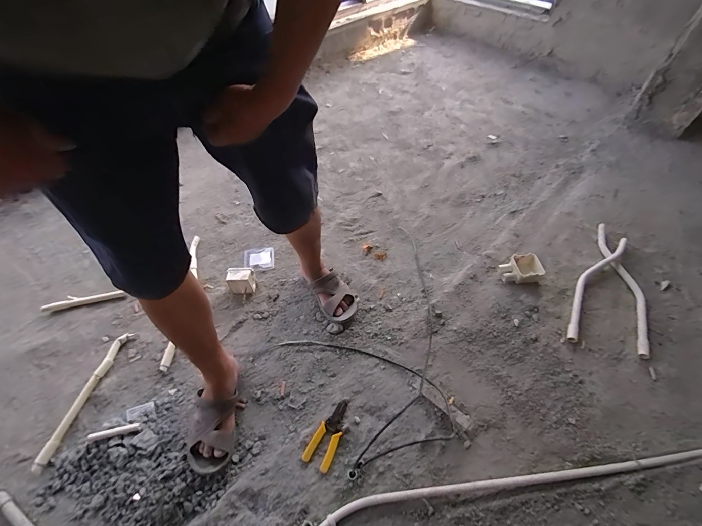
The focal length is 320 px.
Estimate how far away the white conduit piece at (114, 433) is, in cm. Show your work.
Edge pixels: (86, 439), (141, 426)
Actual span ≈ 13.5 cm
Span in pixels = √((141 - 86)² + (439 - 426)²) = 57 px
Distance from the camera = focal length · actual span / span in pixels = 320 · 13.5 / 57 = 75.8 cm
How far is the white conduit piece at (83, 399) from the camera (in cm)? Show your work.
Edge pixels: (128, 333), (32, 473)
Actual span ≈ 44.5 cm
Span in pixels = √((128 - 32)² + (473 - 333)²) = 170 px
Distance from the camera = focal length · actual span / span in pixels = 320 · 44.5 / 170 = 83.8 cm
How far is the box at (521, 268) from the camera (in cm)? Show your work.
Edge pixels: (498, 270), (543, 266)
Actual span ≈ 14.0 cm
Span in pixels = √((543 - 498)² + (270 - 266)²) = 45 px
Distance from the camera = focal length · actual span / span in pixels = 320 · 14.0 / 45 = 99.6 cm
